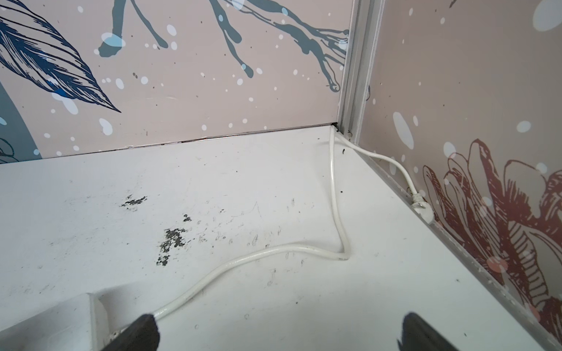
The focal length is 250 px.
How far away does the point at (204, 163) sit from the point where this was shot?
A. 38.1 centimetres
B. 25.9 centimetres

A

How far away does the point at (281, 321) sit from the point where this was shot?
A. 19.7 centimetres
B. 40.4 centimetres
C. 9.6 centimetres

A

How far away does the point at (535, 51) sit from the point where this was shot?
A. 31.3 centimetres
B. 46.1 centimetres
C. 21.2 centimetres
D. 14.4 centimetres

C

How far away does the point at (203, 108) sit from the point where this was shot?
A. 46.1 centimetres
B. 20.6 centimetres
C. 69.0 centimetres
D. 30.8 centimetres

A

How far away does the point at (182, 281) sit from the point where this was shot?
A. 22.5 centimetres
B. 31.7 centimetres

A

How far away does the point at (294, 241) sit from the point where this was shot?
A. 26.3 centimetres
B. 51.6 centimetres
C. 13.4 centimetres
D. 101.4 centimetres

A

